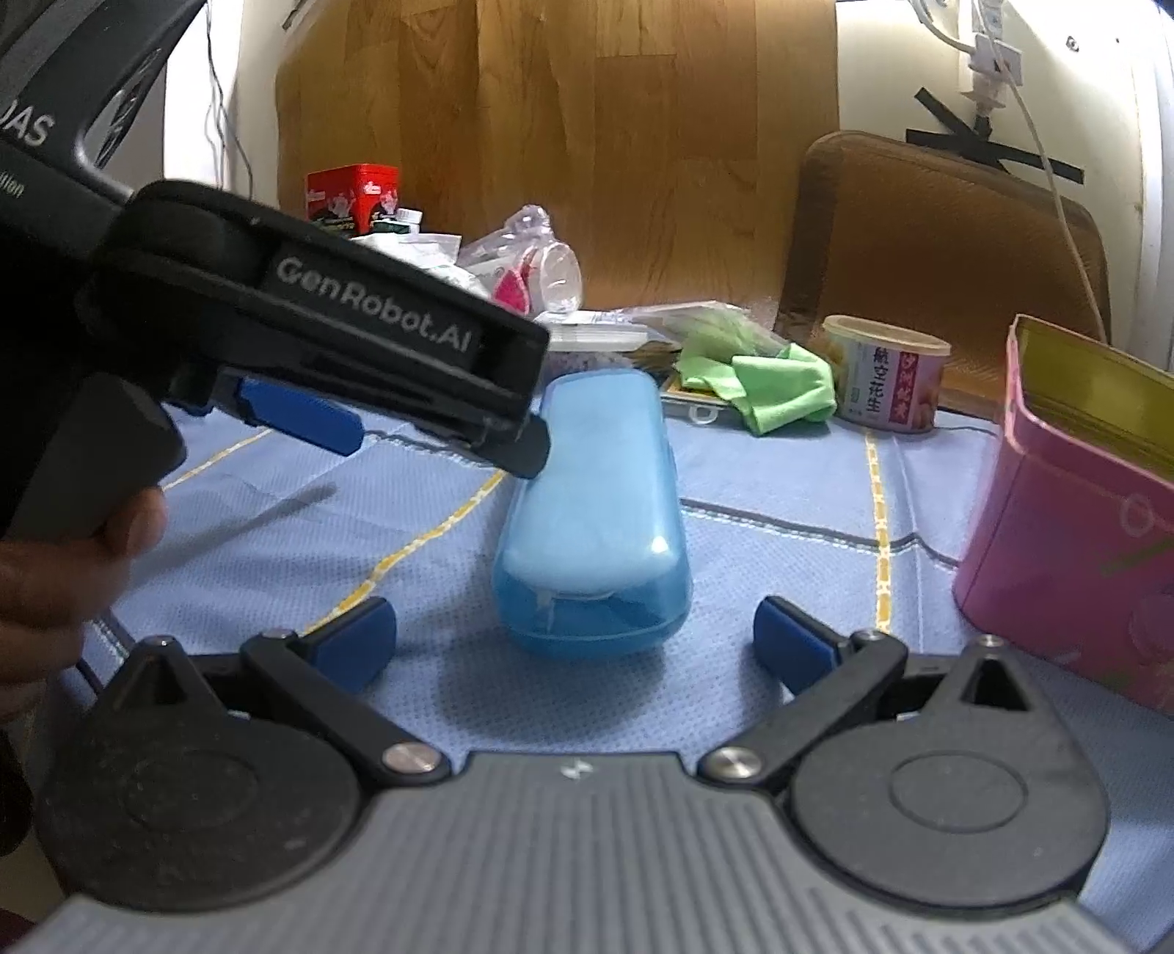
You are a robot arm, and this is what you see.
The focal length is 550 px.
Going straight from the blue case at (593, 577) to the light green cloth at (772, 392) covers 8 in.
